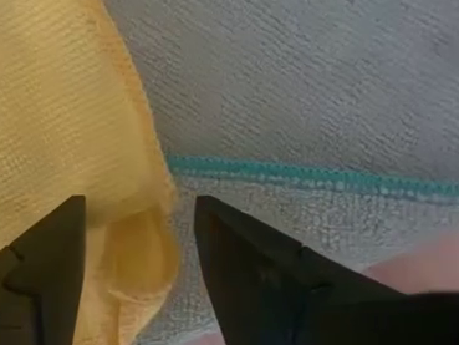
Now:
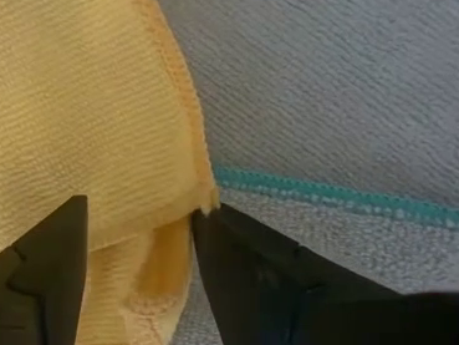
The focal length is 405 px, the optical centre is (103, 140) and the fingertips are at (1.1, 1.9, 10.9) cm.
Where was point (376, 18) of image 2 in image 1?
out of view
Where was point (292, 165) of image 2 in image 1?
[239, 146]
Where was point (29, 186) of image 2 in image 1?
out of view
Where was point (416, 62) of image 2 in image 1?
[346, 40]
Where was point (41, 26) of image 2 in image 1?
out of view
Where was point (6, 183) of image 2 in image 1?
out of view
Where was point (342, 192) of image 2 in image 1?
[287, 169]
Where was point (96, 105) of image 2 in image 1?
[41, 102]
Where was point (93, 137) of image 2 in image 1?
[41, 136]
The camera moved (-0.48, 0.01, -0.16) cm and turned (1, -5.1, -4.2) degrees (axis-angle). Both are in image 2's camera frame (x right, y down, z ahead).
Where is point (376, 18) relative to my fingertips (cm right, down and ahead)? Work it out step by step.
In image 1: out of view, so can't triangulate
Depth ~ 11.2 cm
Right of the camera ~ 7.7 cm
Down from the camera ~ -3.4 cm
From the fingertips = (right, down, depth) - fingertips = (7.7, -3.4, 11.2) - (1.1, 1.9, 10.9) = (6.6, -5.3, 0.3) cm
Between the fingers? no
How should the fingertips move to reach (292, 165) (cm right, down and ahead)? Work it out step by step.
In image 1: (239, 146)
Lens distortion: small
With the camera's turn undone = (239, 146) rotated by (-1, 5.1, 4.2) degrees = (279, 165)
Parallax in x = 279 - 292 = -13 px
Pixels from centre = 279 - 103 = 176 px
Depth = (focal length * move right - pixels from centre * move ahead) / parallax = (405 * (-0.48) - 176 * (-0.16)) / (-13) = (-194.4 - (-28.16)) / (-13) = -166.24 / (-13) = 12.8 cm
Right of the camera = (x - centre x) * depth / focal length = (292 - 103) * 12.8 / 405 = 6.0 cm
Down from the camera = (y - centre y) * depth / focal length = (165 - 140) * 12.8 / 405 = 0.8 cm
From the fingertips = (right, down, depth) - fingertips = (6.0, 0.8, 12.8) - (1.1, 1.9, 10.9) = (4.9, -1.1, 1.9) cm
Between the fingers? no
